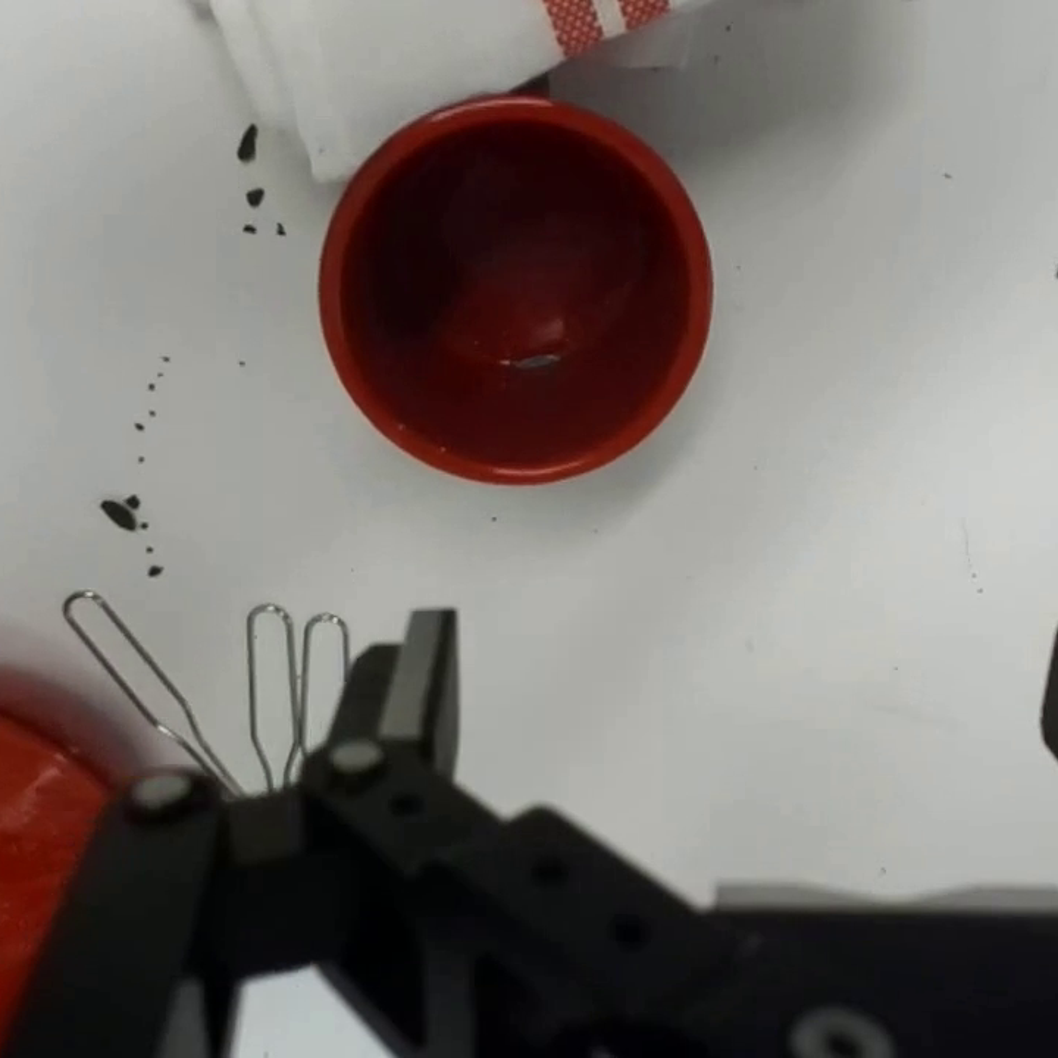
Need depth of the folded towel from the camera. 24.7 centimetres
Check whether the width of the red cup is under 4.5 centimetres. no
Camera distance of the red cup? 32.6 centimetres
